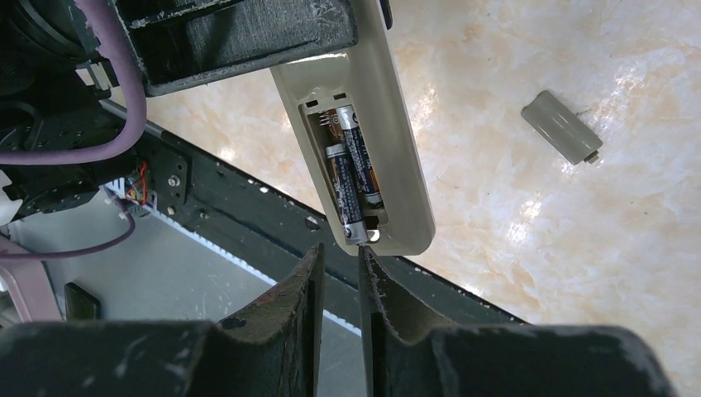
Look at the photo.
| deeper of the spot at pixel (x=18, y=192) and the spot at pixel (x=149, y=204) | the spot at pixel (x=149, y=204) |
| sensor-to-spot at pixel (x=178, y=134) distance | 16.1 in |
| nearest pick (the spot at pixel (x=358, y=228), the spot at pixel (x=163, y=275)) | the spot at pixel (x=358, y=228) |
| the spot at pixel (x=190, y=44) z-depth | 5.2 in |
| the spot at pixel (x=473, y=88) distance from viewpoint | 10.9 in |
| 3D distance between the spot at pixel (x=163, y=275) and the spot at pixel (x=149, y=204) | 4.7 in |
